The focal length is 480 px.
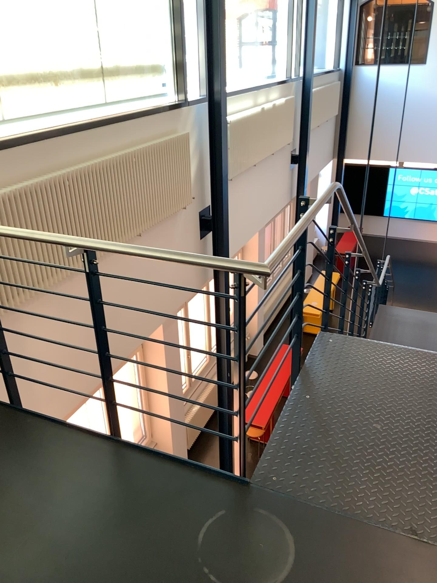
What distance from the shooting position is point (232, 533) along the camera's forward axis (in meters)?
1.78

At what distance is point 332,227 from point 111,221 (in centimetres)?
177

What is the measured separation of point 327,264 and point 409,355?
92 cm

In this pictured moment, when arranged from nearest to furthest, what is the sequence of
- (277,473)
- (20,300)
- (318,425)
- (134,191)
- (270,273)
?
(270,273) < (277,473) < (318,425) < (20,300) < (134,191)

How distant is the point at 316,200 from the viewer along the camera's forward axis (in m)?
2.32

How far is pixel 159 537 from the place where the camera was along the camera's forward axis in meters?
1.77

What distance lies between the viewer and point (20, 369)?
3.04 metres

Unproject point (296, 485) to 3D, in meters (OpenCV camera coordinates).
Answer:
(0.32, 0.81, 1.96)

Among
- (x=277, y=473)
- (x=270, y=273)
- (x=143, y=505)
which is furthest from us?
(x=277, y=473)

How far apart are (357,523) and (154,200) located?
11.3 feet

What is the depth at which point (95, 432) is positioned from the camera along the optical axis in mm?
2258

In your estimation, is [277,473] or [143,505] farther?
[277,473]

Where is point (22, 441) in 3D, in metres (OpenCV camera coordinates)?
(-0.90, 0.73, 2.23)

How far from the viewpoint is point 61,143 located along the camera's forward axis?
3486 mm

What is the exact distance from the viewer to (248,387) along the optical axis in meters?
2.05

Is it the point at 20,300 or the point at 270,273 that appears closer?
the point at 270,273

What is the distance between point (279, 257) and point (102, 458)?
3.97ft

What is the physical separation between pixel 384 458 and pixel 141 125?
346 cm

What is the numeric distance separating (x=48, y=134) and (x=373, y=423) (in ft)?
9.22

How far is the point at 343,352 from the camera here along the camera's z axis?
9.23ft

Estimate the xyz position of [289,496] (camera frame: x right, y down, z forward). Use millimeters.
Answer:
(284, 840, 1914)

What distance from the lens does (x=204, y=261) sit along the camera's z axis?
5.27 feet

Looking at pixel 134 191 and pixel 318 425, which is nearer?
pixel 318 425
